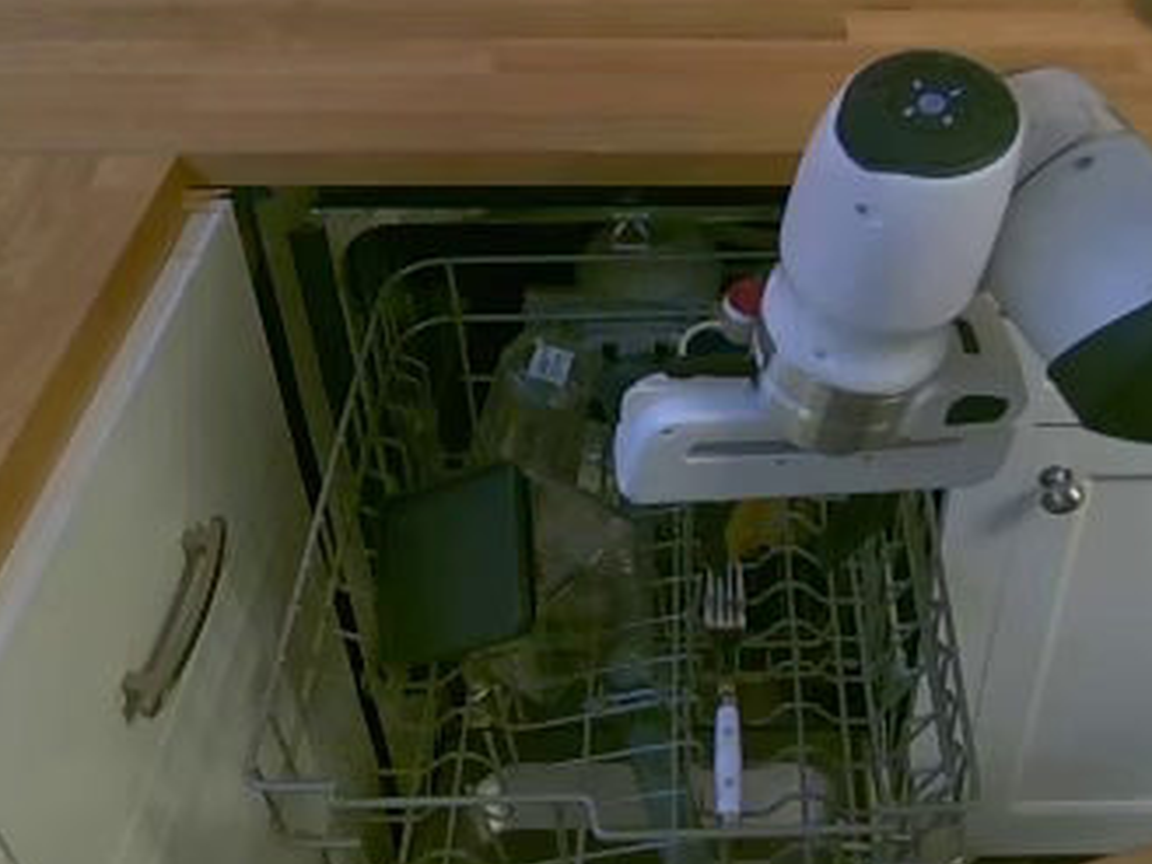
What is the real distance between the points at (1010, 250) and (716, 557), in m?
0.26
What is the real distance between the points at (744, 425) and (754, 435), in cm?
1.2
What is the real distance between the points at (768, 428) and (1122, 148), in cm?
20.5
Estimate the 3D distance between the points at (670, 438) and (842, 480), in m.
0.10
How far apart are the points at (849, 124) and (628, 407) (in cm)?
19.1
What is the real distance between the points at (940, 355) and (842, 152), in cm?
12.2
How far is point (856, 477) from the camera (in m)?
0.70
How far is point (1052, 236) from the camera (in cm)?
57.6
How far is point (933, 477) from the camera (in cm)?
71.2
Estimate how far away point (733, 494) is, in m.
0.70
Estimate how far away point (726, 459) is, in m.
0.68
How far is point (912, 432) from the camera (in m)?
0.64
